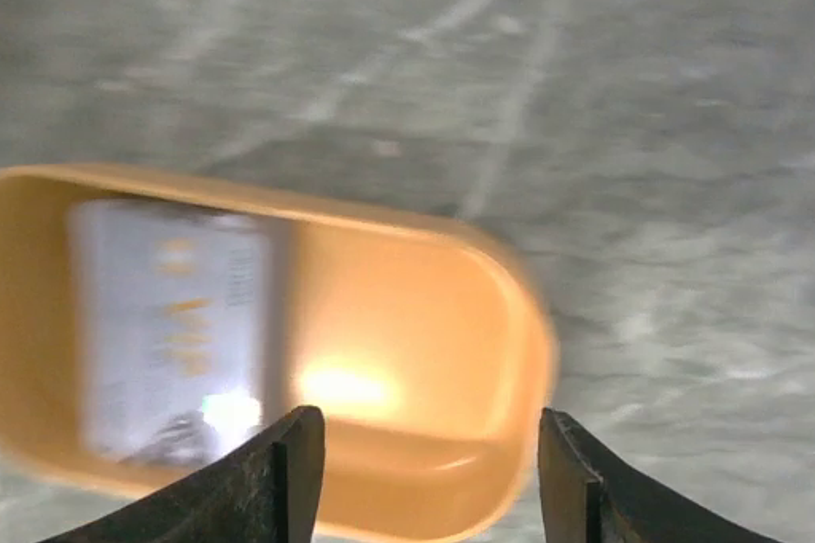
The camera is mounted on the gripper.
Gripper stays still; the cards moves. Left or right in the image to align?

Right.

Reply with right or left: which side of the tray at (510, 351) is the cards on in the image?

Left.

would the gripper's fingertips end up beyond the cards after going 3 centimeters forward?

No.

